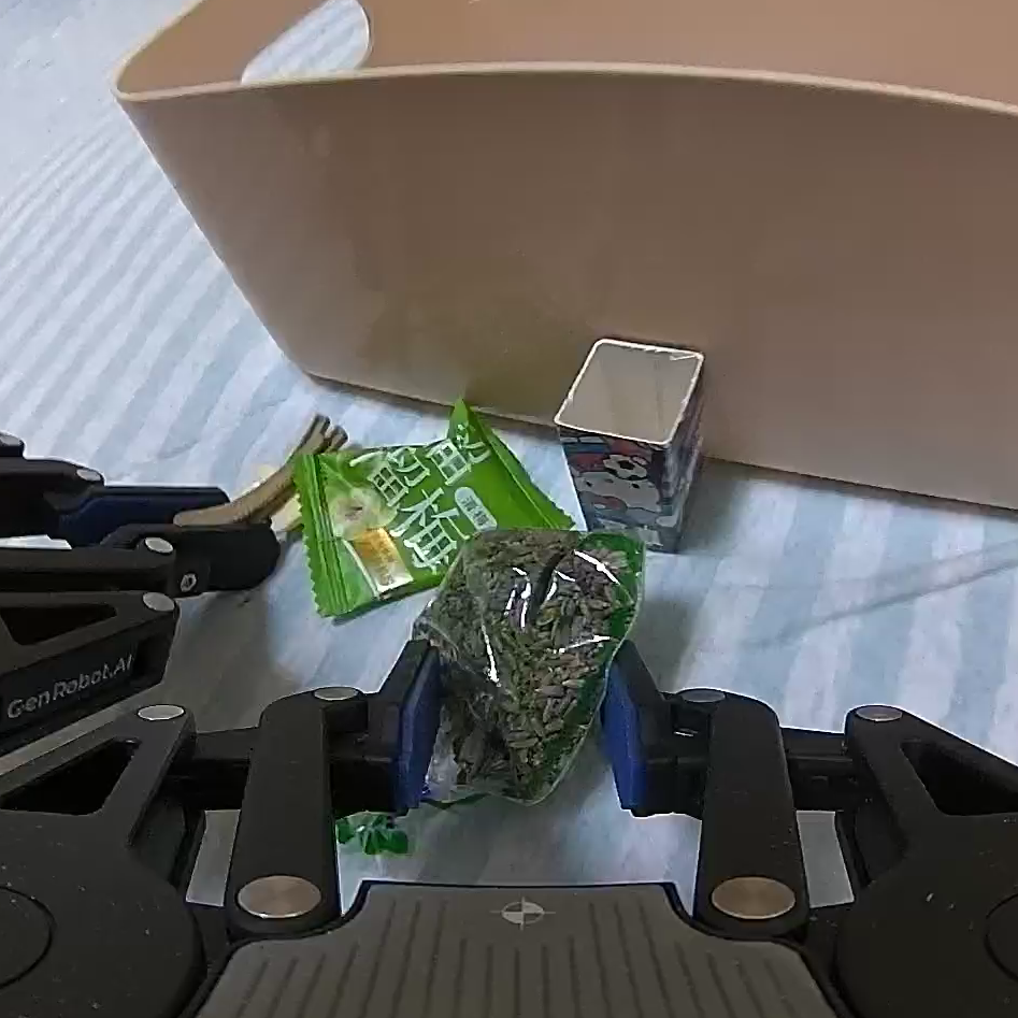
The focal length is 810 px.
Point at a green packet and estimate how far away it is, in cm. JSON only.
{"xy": [391, 517], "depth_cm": 20.1}
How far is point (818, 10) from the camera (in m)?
0.25
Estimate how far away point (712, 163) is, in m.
0.12
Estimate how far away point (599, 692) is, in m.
0.13
